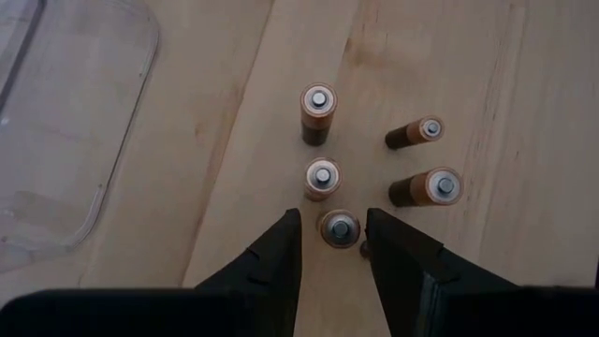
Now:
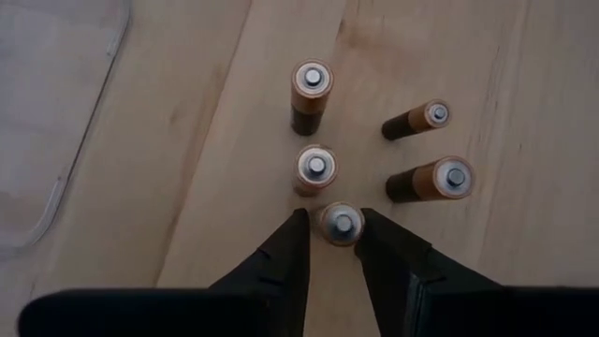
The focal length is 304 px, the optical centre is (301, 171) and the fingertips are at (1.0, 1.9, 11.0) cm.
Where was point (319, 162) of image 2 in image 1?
[325, 173]
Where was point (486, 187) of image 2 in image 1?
[484, 191]
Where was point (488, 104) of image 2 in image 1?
[485, 114]
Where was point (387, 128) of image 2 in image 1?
[389, 139]
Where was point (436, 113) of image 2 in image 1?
[430, 128]
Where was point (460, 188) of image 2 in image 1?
[450, 195]
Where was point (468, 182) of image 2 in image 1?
[457, 190]
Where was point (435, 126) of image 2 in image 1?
[429, 140]
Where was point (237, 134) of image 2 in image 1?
[253, 145]
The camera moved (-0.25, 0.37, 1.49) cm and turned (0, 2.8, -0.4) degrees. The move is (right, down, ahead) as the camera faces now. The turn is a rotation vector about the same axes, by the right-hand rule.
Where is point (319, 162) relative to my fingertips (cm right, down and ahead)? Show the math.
In image 1: (325, 173)
Lens distortion: small
With the camera's turn undone = (325, 173) rotated by (0, -2.8, 0.4) degrees = (310, 173)
Disparity in y = 173 - 162 = 11 px
Pixels from centre = 173 - 171 = 2 px
Depth = (focal length × move down - pixels from centre × move ahead) / disparity = (304 × 0.37 - 2 × 1.49) / 11 = (112.48 - 2.98) / 11 = 109.5 / 11 = 10.0 cm
Right of the camera = (x - centre x) × depth / focal length = (319 - 301) × 10.0 / 304 = 0.6 cm
Down from the camera = (y - centre y) × depth / focal length = (162 - 171) × 10.0 / 304 = -0.3 cm
Offset = (right, down, depth) - fingertips = (0.6, -0.3, 10.0) - (1.0, 1.9, 11.0) = (-0.4, -2.2, -1.0) cm
Between the fingers? no
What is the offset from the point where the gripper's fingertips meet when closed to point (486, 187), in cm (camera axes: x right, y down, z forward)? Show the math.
In image 1: (484, 191)
Lens distortion: small
With the camera's turn undone = (484, 191) rotated by (0, -2.8, 0.4) degrees = (464, 192)
Disparity in x = 464 - 486 = -22 px
Pixels from centre = 464 - 301 = 163 px
Depth = (focal length × move right - pixels from centre × move ahead) / disparity = (304 × (-0.25) - 163 × 1.49) / (-22) = (-76 - 242.87) / (-22) = -318.87 / (-22) = 14.5 cm
Right of the camera = (x - centre x) × depth / focal length = (486 - 301) × 14.5 / 304 = 8.8 cm
Down from the camera = (y - centre y) × depth / focal length = (187 - 171) × 14.5 / 304 = 0.8 cm
Offset = (right, down, depth) - fingertips = (8.8, 0.8, 14.5) - (1.0, 1.9, 11.0) = (7.8, -1.1, 3.5) cm
Between the fingers? no
